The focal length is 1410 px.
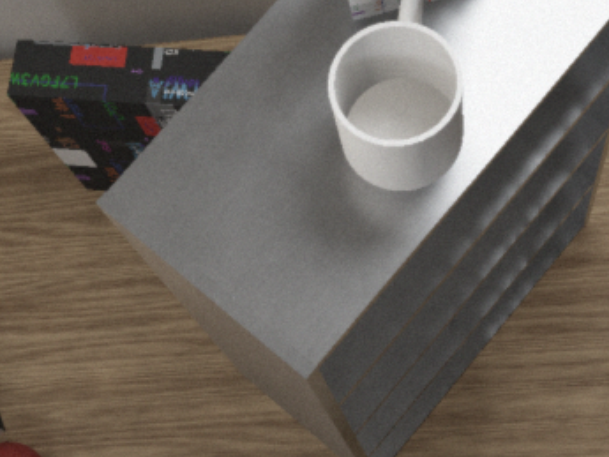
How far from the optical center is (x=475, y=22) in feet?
2.849

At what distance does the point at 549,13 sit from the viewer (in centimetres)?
86.4

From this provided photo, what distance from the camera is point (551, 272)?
140.2cm

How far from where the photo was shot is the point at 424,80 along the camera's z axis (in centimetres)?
85.4

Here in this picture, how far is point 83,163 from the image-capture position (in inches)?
54.70

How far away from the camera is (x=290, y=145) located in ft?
2.820

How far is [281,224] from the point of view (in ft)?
2.776

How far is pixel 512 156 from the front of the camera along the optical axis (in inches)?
38.93
